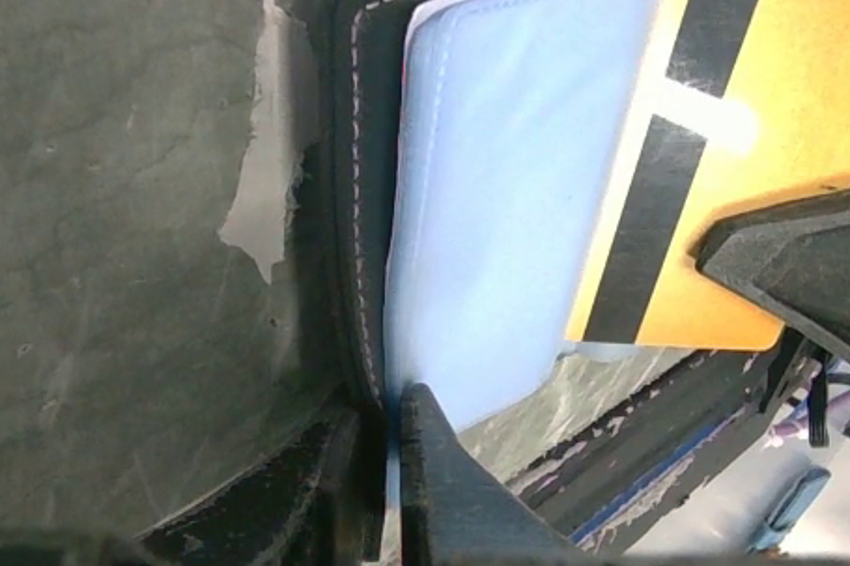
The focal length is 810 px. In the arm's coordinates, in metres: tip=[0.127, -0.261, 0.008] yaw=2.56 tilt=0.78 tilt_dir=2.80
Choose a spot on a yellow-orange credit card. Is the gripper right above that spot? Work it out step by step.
Yellow-orange credit card: pixel (779, 47)
Going straight down, the gripper lands at: (367, 380)
Gap right in the image ≈ 0.080 m
Gap up in the image ≈ 0.051 m
Image right, in the arm's axes = (cos(yaw), sin(yaw)) = (cos(2.56), sin(2.56)) = (-0.836, 0.549)
Image up, in the arm's axes = (-sin(yaw), cos(yaw)) = (-0.549, -0.836)
Move = gap right × image right + gap up × image up = 0.080 × (-0.836, 0.549) + 0.051 × (-0.549, -0.836) = (-0.095, 0.001) m
Goal = tip + move = (0.127, -0.261) + (-0.095, 0.001) = (0.032, -0.260) m
Length of the move = √((-0.095)² + 0.001²) = 0.095 m
Lined up (within 0.02 m)? 0.095 ≥ 0.02, so no
